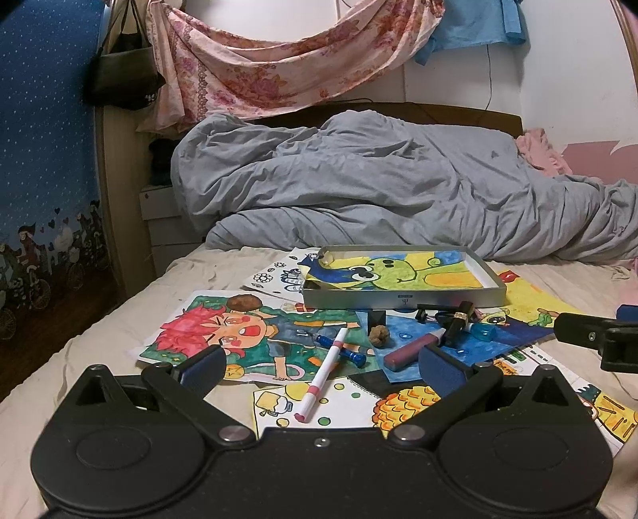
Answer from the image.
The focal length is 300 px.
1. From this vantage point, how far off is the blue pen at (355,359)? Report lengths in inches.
Approx. 13.8 in.
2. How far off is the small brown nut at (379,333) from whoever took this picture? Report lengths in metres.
Approx. 0.375 m.
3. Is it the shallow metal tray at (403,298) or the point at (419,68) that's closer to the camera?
The shallow metal tray at (403,298).
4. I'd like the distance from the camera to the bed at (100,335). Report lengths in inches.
Approx. 15.6 in.
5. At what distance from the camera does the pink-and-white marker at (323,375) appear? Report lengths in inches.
Approx. 12.3 in.
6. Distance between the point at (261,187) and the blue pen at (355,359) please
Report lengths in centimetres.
Approx. 63.3 cm.
